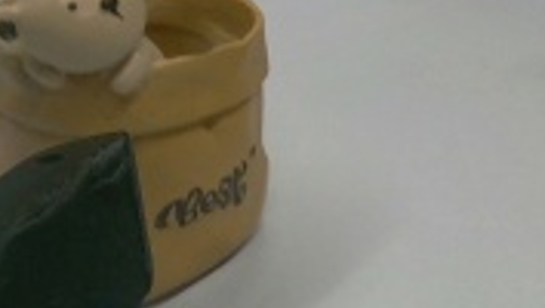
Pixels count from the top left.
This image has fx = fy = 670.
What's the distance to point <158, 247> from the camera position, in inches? Looks like 8.0 in.
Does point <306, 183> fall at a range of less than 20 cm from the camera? no
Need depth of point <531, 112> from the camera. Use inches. I'd estimate 13.1 in.
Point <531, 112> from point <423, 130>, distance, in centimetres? It comes to 6.7 cm.
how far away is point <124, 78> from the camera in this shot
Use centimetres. 17.3 cm or so.
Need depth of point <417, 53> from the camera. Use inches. Around 15.3 in.
